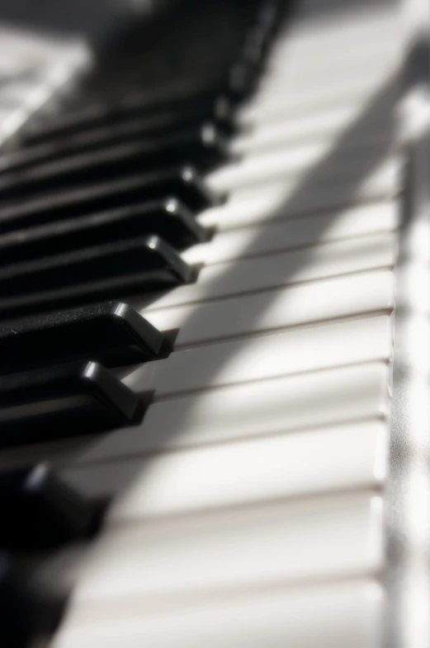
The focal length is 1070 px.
**Question:** What's the range from the camera to the black key at pixel x=117, y=134? (Unit: m)
**Answer:** approx. 0.310 metres

**Question:** Point x=104, y=460 — depth? (Unit: m)
**Answer:** approx. 0.198 metres

**Question:** Which is at less depth: point x=337, y=322 or point x=347, y=532?
**Answer:** point x=347, y=532

**Question:** Camera distance of the white key at pixel x=239, y=471? (Unit: m)
**Answer:** approx. 0.190 metres

**Question:** Camera distance of point x=51, y=273? (Unit: m)
**Answer:** approx. 0.246 metres

**Question:** How distant is the black key at pixel x=117, y=134 from the white key at pixel x=239, y=471? (Unit: m)
**Answer:** approx. 0.149 metres

